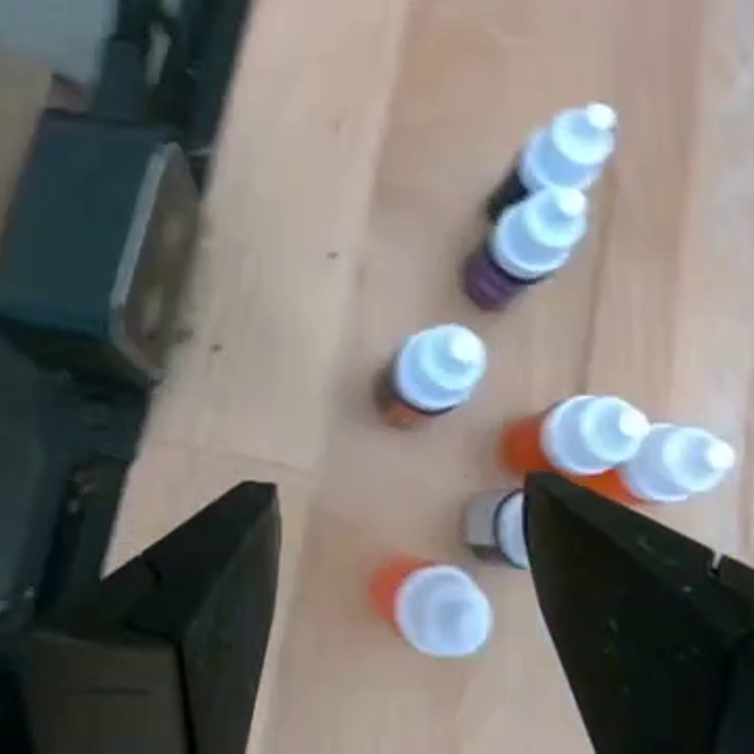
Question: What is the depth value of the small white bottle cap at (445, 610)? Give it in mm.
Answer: 131 mm

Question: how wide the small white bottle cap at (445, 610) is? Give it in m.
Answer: 0.019 m

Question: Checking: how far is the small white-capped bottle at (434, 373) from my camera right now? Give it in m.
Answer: 0.141 m

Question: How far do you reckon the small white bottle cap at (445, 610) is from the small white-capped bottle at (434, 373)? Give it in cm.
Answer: 4.7 cm

